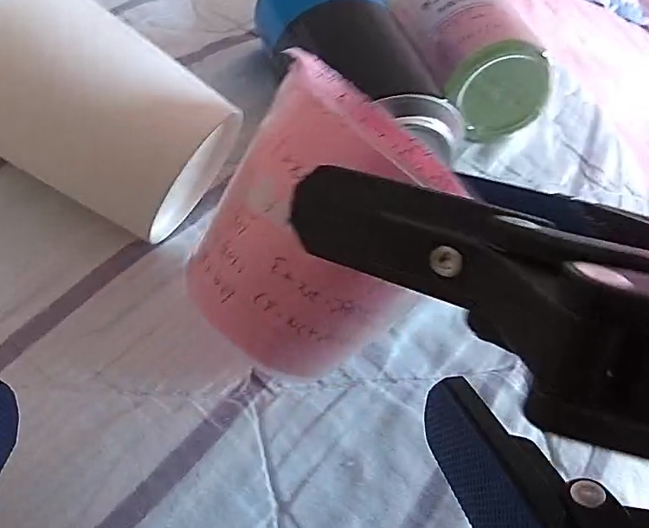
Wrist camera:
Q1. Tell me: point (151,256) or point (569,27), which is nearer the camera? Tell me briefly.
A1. Between point (151,256) and point (569,27), the one more in the foreground is point (151,256).

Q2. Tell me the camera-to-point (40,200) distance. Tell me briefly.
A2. From the lens, point (40,200) is about 0.172 metres away.

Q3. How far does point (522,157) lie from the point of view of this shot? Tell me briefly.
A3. Point (522,157) sits 0.283 metres from the camera.

